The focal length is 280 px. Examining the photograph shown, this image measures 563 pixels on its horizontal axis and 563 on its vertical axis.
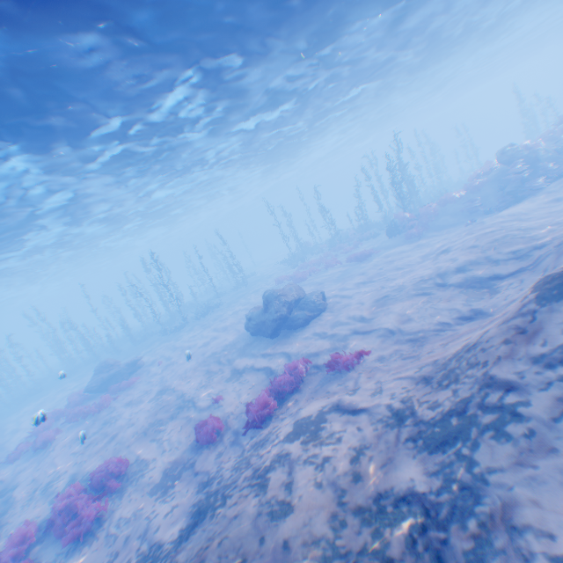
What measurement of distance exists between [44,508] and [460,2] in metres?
32.0

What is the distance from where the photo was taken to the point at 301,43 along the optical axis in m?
13.2

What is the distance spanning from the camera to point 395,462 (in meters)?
4.34

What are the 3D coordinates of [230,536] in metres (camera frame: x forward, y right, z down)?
(4.47, -0.80, 4.04)

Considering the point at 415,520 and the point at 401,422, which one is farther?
the point at 401,422

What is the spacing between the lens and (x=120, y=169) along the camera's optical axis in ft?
58.0

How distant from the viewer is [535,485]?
9.94ft

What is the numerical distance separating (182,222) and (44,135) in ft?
139

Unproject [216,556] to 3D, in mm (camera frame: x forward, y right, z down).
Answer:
(4207, -966, 4108)

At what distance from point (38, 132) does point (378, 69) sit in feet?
72.6

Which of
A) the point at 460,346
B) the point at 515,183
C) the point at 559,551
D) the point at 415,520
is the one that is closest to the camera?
the point at 559,551

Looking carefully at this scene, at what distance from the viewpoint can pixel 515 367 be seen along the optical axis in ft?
13.0

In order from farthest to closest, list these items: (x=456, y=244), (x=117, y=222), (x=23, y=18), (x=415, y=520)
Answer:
(x=117, y=222), (x=456, y=244), (x=23, y=18), (x=415, y=520)

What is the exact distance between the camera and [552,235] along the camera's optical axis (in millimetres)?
9742

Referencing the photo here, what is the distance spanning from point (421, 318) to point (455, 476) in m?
7.12

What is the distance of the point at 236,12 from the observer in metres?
9.64

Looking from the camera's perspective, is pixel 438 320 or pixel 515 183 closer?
pixel 438 320

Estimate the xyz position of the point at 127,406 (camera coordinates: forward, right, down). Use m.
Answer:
(15.79, -8.61, 7.03)

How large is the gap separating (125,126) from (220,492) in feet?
49.7

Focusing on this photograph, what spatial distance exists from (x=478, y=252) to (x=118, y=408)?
786 inches

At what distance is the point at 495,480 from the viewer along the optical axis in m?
3.26

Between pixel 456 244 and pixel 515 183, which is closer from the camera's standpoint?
pixel 456 244

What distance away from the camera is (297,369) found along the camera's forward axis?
10.8 m
